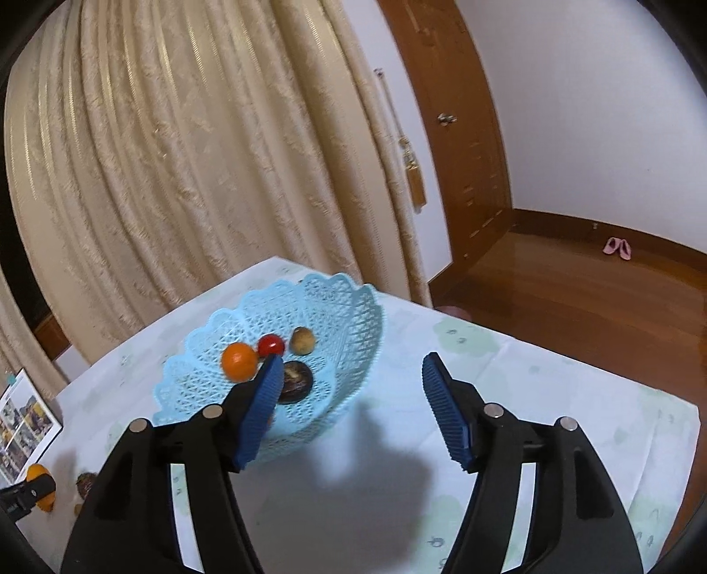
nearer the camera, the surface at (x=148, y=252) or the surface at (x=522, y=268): the surface at (x=148, y=252)
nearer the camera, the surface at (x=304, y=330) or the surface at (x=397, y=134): the surface at (x=304, y=330)
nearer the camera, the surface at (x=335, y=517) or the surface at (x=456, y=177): the surface at (x=335, y=517)
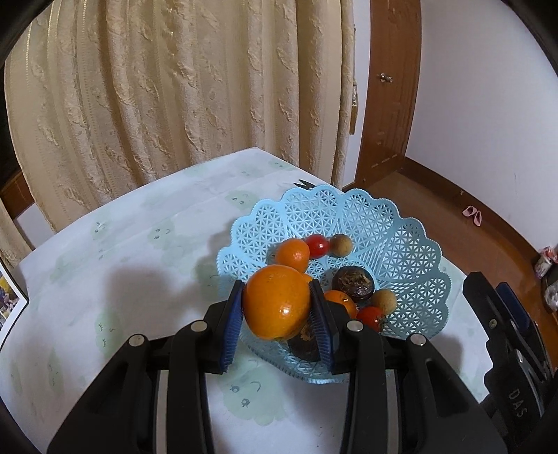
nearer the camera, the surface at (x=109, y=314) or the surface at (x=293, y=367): the surface at (x=293, y=367)
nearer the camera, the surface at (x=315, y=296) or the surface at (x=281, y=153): the surface at (x=315, y=296)
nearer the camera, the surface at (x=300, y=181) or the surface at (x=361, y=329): the surface at (x=361, y=329)
